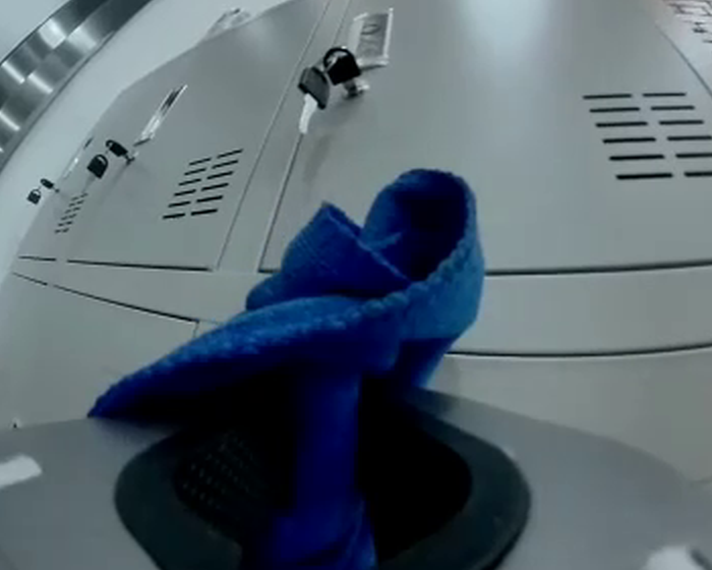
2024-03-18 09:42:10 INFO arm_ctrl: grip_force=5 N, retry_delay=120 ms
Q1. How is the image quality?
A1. Slightly blurry, with wide-angle distortion and cool tones

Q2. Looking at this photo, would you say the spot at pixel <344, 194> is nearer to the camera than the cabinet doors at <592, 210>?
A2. No.

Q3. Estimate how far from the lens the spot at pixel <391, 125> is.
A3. 6.5 inches.

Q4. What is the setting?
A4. It is an indoor space with a row of grey metal lockers or cabinets.

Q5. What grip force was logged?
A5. The logged grip force was 5 N.

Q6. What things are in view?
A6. Blue cloth, grey lockers, keys, gripper

